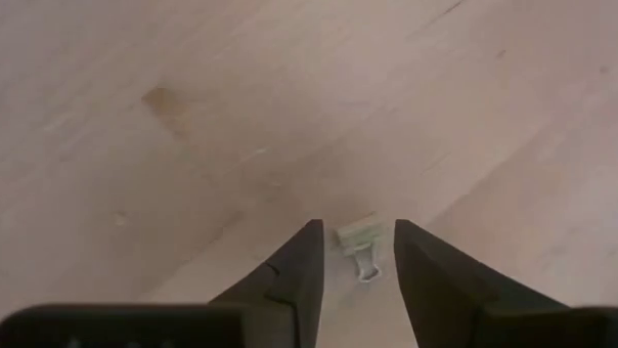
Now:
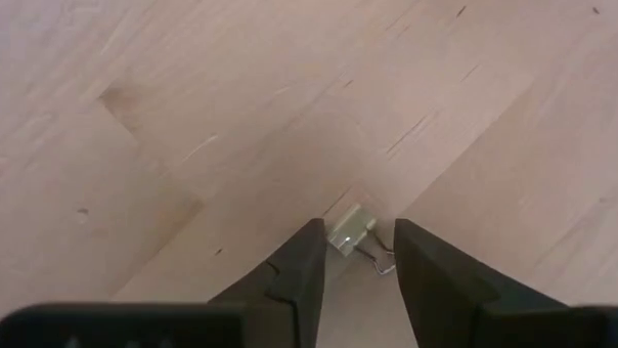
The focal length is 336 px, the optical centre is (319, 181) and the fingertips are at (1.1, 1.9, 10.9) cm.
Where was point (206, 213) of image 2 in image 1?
[244, 220]
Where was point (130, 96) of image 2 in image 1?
[179, 100]
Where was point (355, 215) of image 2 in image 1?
[372, 226]
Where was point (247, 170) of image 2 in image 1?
[286, 186]
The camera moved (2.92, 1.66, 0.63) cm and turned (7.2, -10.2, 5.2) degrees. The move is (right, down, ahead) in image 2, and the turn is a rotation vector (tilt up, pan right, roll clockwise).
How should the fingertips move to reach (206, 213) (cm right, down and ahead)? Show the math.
Match in image 1: (244, 220)
Lens distortion: small
Corrected for the turn = (244, 220) rotated by (-7.2, 10.2, -5.2) degrees = (310, 266)
Disparity in x = 310 - 206 = 104 px
Pixels from centre = 310 - 319 = -9 px
Depth = (focal length * move right - pixels from centre * move ahead) / disparity = (336 * 2.92 - (-9) * 0.63) / 104 = (981.12 - (-5.67)) / 104 = 986.79 / 104 = 9.5 cm
Right of the camera = (x - centre x) * depth / focal length = (206 - 319) * 9.5 / 336 = -3.2 cm
Down from the camera = (y - centre y) * depth / focal length = (213 - 181) * 9.5 / 336 = 0.9 cm
Offset = (right, down, depth) - fingertips = (-3.2, 0.9, 9.5) - (1.1, 1.9, 10.9) = (-4.3, -1.0, -1.4) cm
Would closing now pinch that exact spot? maybe
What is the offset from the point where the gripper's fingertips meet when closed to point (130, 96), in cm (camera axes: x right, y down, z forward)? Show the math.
Match in image 1: (179, 100)
Lens distortion: small
Corrected for the turn = (179, 100) rotated by (-7.2, 10.2, -5.2) degrees = (243, 156)
Disparity in x = 243 - 130 = 113 px
Pixels from centre = 243 - 319 = -76 px
Depth = (focal length * move right - pixels from centre * move ahead) / disparity = (336 * 2.92 - (-76) * 0.63) / 113 = (981.12 - (-47.88)) / 113 = 1029 / 113 = 9.1 cm
Right of the camera = (x - centre x) * depth / focal length = (130 - 319) * 9.1 / 336 = -5.1 cm
Down from the camera = (y - centre y) * depth / focal length = (96 - 181) * 9.1 / 336 = -2.3 cm
Offset = (right, down, depth) - fingertips = (-5.1, -2.3, 9.1) - (1.1, 1.9, 10.9) = (-6.2, -4.2, -1.8) cm
Would closing now pinch that exact spot? no
